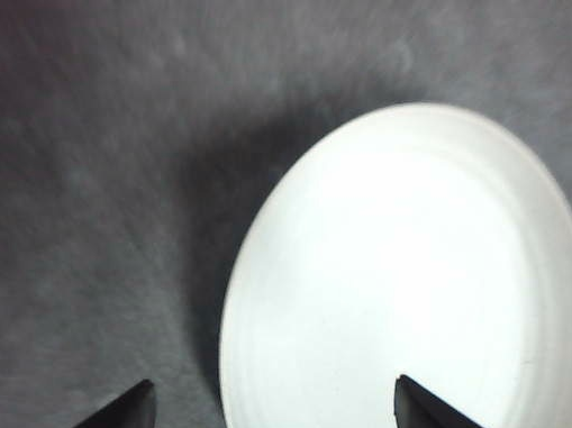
Q1. Please report the left/right offset of the white plate located at (x=417, y=249) from the gripper. (in inches) Return JSON. Use signs: + is right.
A1. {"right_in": 2.7}

Q2. Would a 4 inches advance of the TCP along its approach vector fall short of the white plate located at (x=417, y=249)? Return JSON.
A2. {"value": true}

